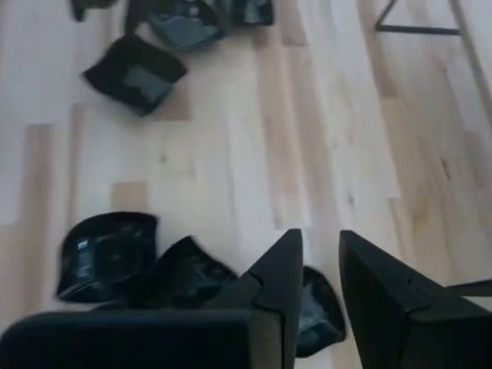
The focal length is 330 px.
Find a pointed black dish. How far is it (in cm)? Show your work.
Location: (108, 246)
Opposite edges: (105, 301), (107, 213)
Span in the image = sqrt((107 - 105)^2 + (301 - 213)^2) = 88 px
Physical span: about 8.6 cm
Distance = focal length * physical span / span in the image = 330 * 8.6 / 88 = 32.2 cm
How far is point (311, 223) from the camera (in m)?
0.401
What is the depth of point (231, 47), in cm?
45.4
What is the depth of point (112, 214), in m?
0.339
